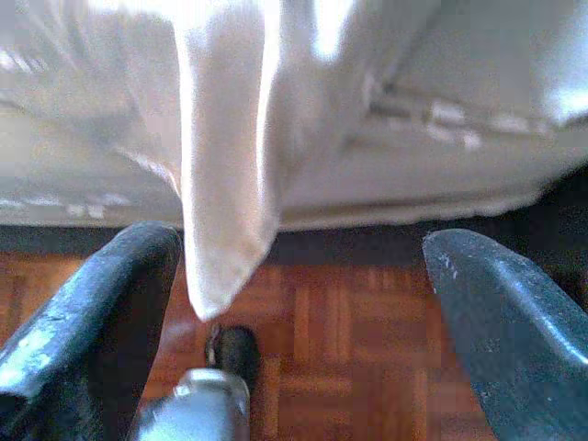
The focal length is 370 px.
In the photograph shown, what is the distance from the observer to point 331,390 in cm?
67.4

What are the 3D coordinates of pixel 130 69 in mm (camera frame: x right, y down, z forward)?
(-84, -76, 191)

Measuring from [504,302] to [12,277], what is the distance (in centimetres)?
85.3

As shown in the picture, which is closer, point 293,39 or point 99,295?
point 99,295

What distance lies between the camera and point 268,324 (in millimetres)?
694

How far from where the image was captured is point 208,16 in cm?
14.7

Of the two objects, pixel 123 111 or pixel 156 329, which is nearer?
pixel 156 329

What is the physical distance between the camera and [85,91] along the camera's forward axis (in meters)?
0.214

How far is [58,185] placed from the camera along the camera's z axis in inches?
13.79

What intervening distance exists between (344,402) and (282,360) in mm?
135

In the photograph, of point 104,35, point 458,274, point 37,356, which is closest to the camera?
point 37,356

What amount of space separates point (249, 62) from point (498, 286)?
12.7 centimetres

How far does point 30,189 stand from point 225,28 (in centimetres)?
32.8

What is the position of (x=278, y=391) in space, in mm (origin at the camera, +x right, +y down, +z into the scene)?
(-27, 321, 674)

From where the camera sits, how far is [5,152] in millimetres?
304

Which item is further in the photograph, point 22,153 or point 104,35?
point 22,153

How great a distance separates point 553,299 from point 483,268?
0.013 metres

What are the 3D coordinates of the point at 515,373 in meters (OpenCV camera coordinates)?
(0.039, 0.028, 0.064)

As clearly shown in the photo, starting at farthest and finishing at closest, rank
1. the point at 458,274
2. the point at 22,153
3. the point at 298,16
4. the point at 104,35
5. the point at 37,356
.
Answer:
the point at 22,153, the point at 104,35, the point at 298,16, the point at 458,274, the point at 37,356

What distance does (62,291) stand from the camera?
0.064 meters

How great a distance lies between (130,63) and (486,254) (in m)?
0.187

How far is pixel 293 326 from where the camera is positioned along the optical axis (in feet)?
2.273

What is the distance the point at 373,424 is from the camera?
0.662 m
